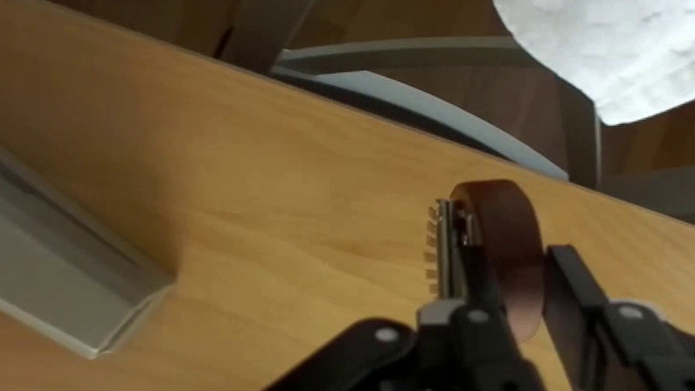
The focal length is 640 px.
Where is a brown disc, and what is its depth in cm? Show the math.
Location: (491, 200)
Edges: (482, 181), (541, 319)
Apparent span = sqrt((541 - 482)**2 + (319 - 181)**2) = 150 px
Real span ~ 4.3 cm
Depth = focal length * real span / apparent span = 640 * 4.3 / 150 = 18.3 cm
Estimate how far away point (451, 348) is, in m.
0.121
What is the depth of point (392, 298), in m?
0.295
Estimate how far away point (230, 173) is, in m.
0.267
